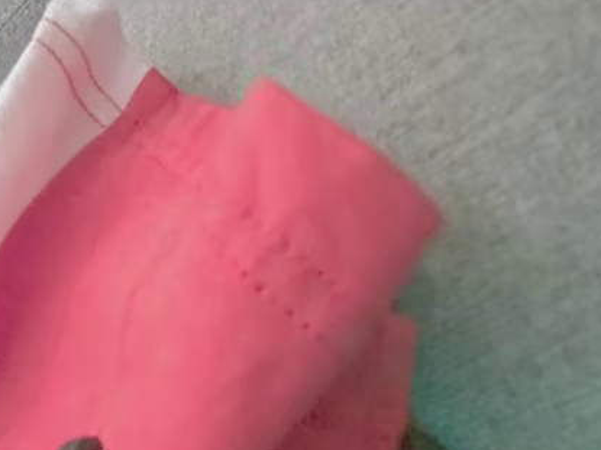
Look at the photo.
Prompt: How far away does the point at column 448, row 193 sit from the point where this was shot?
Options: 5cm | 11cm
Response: 11cm

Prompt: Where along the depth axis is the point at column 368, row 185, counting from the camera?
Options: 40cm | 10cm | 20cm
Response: 10cm

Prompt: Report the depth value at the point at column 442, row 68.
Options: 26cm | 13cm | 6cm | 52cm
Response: 13cm

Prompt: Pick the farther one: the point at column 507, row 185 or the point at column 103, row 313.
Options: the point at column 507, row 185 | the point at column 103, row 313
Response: the point at column 103, row 313

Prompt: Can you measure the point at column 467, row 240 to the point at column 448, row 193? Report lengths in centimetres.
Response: 1cm

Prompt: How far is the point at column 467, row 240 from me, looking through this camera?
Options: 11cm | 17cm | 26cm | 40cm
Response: 11cm

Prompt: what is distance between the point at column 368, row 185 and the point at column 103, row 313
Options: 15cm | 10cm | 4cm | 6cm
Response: 6cm

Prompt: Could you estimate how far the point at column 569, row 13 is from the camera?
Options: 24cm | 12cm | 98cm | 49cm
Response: 12cm

